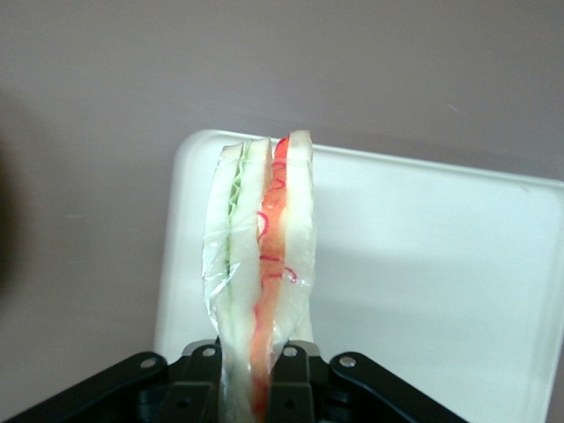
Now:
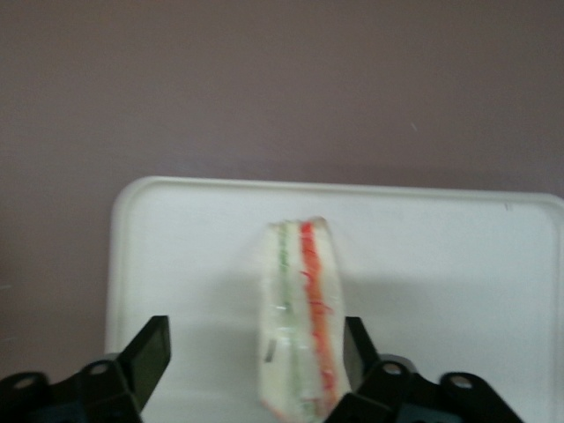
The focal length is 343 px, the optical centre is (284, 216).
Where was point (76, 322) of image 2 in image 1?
[137, 252]
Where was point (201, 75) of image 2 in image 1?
[265, 39]
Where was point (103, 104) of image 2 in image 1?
[172, 57]
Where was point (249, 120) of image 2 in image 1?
[306, 86]
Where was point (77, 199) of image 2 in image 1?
[143, 144]
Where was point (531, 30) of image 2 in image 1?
out of view
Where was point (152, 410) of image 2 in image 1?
[199, 331]
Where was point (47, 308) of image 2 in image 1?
[112, 238]
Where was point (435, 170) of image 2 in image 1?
[466, 150]
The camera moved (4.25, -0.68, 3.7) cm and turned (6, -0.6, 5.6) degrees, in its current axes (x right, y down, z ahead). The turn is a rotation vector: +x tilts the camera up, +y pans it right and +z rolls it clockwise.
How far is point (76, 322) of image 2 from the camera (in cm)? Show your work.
Match in image 1: (137, 252)
Lens distortion: small
Corrected for the turn = (137, 252) rotated by (-6, 0.6, -5.6) degrees = (145, 303)
Disparity in x = 145 − 76 = 69 px
Pixels from centre = 145 − 284 = -139 px
Depth = (focal length × move right − pixels from centre × move ahead) ÷ disparity = (343 × 4.25 − (-139) × 3.7) ÷ 69 = (1457.75 − (-514.3)) ÷ 69 = 1972.05 ÷ 69 = 28.6 cm
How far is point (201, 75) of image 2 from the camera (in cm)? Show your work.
Match in image 1: (265, 39)
Lens distortion: small
Corrected for the turn = (265, 39) rotated by (-6, 0.6, -5.6) degrees = (255, 85)
Disparity in x = 255 − 201 = 54 px
Pixels from centre = 255 − 284 = -29 px
Depth = (focal length × move right − pixels from centre × move ahead) ÷ disparity = (343 × 4.25 − (-29) × 3.7) ÷ 54 = (1457.75 − (-107.3)) ÷ 54 = 1565.05 ÷ 54 = 29.0 cm
